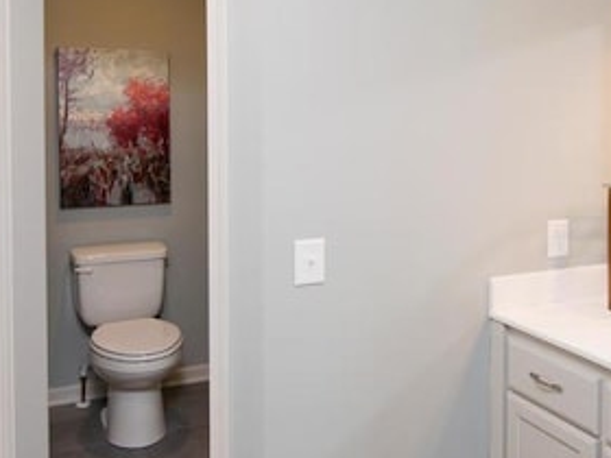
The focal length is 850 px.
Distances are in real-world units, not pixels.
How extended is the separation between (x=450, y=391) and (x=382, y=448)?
26cm

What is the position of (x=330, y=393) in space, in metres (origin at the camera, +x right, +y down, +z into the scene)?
(0.07, 0.43, 2.22)

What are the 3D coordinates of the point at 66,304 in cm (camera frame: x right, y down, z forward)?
(-117, 38, 433)

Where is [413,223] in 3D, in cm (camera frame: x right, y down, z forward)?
(30, -1, 231)

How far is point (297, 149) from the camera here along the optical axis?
214 centimetres

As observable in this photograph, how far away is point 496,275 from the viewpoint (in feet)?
7.96

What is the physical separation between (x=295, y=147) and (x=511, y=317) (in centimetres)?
78

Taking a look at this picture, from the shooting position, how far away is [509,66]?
2403 mm

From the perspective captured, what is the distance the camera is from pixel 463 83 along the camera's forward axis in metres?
2.34

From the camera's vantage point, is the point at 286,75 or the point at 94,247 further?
the point at 94,247

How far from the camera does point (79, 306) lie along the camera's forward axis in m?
4.15

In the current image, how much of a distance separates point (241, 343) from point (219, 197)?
1.21ft

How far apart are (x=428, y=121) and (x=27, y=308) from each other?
4.17 feet

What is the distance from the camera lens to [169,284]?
4535 mm

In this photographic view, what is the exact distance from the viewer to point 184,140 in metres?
4.53

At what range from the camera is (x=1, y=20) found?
2447 millimetres

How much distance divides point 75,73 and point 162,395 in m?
1.61

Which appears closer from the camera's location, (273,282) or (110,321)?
(273,282)

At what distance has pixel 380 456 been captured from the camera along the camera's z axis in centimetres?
229

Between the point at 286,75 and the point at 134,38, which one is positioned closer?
the point at 286,75

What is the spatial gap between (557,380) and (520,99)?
824 millimetres
